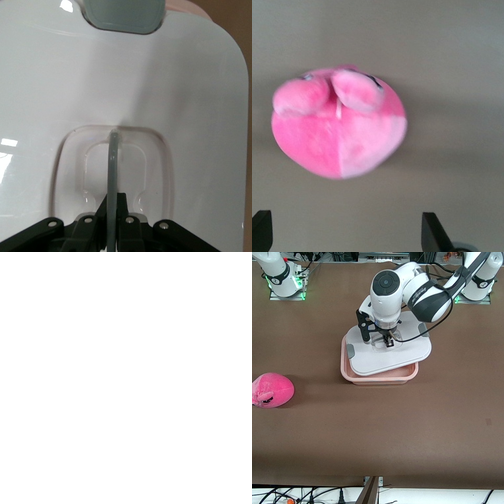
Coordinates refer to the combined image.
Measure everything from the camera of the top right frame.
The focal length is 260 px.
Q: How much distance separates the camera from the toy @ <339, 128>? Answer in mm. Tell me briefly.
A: The camera sees the toy @ <339, 128> at a depth of 294 millimeters.
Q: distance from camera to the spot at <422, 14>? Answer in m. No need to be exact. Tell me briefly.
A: The spot at <422, 14> is at a depth of 0.39 meters.
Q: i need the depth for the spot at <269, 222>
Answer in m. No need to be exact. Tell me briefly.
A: Seen from the camera, the spot at <269, 222> lies at a depth of 0.14 meters.
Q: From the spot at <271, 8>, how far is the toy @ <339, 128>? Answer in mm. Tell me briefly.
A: As the crow flies, the spot at <271, 8> to the toy @ <339, 128> is 233 millimeters.
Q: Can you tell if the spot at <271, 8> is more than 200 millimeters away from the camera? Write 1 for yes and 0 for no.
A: 1
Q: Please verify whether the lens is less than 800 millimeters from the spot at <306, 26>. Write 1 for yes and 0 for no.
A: 1
